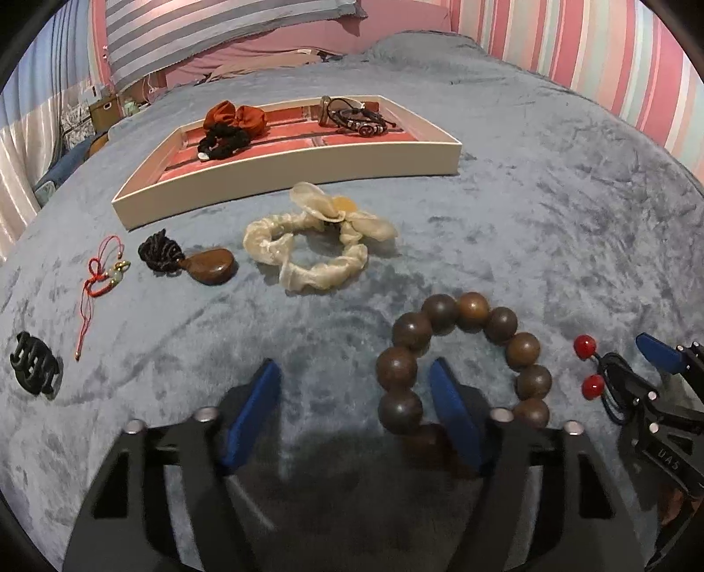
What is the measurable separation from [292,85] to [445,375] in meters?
0.823

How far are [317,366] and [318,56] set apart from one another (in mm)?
1753

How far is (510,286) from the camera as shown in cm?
15.7

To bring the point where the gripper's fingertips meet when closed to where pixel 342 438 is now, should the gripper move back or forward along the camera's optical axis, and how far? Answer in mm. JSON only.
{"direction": "back", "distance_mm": 29}

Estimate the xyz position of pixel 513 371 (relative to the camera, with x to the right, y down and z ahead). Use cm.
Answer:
(8.7, 4.4, 12.3)

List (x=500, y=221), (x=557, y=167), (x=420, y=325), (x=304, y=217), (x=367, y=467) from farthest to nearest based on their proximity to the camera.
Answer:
(x=557, y=167) > (x=500, y=221) > (x=304, y=217) > (x=420, y=325) > (x=367, y=467)

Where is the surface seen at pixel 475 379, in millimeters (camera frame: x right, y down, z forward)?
(61, 46, 121)

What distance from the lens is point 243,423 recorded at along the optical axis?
0.071 m

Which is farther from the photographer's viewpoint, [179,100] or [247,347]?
[179,100]

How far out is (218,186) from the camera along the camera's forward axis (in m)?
0.191

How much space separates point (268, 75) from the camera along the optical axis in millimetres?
854

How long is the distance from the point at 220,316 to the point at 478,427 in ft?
0.426

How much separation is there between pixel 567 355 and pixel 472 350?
2.81 inches

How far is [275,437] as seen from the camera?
0.099 m

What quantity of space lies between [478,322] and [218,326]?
0.137 meters

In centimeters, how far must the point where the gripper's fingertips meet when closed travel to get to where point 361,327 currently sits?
1.7

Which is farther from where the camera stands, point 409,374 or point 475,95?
point 475,95

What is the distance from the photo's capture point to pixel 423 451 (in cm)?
9.2

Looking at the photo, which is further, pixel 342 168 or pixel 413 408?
pixel 342 168

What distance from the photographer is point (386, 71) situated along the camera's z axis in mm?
822

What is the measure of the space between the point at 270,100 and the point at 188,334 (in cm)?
57.2

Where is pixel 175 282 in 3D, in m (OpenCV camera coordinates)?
(-0.115, -0.004, 0.148)

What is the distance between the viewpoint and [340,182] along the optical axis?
0.222 metres

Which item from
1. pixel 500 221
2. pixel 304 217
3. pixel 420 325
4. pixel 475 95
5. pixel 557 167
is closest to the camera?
pixel 420 325

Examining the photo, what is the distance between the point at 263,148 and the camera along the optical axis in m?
0.279

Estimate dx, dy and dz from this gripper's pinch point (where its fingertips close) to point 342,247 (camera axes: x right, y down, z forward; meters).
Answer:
(-0.007, -0.061, 0.036)

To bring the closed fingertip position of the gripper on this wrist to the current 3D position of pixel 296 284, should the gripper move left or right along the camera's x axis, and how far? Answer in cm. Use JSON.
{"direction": "left", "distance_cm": 2.9}
